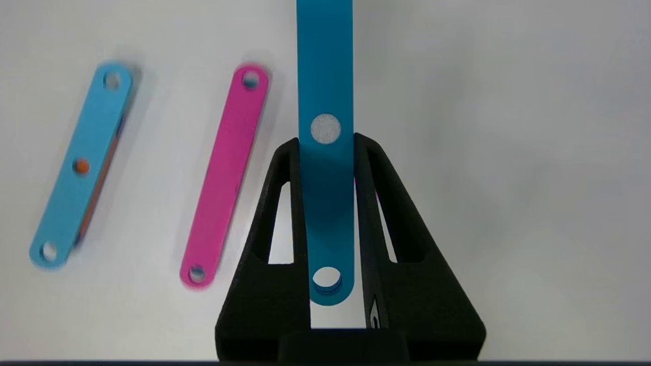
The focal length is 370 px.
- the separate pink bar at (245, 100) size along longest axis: 0.128 metres
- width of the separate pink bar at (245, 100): 0.019 metres
